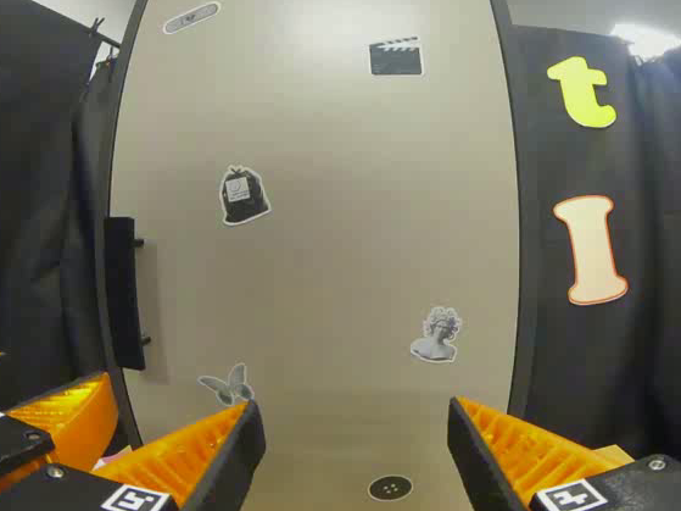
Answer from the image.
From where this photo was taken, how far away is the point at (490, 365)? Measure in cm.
29 centimeters
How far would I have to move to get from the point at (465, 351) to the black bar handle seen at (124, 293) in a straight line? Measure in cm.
28 centimeters
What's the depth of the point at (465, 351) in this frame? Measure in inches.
12 inches
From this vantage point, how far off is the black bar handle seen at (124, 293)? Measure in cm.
29 centimeters
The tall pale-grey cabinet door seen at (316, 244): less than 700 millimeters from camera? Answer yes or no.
Yes
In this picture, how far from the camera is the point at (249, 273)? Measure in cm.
31 centimeters
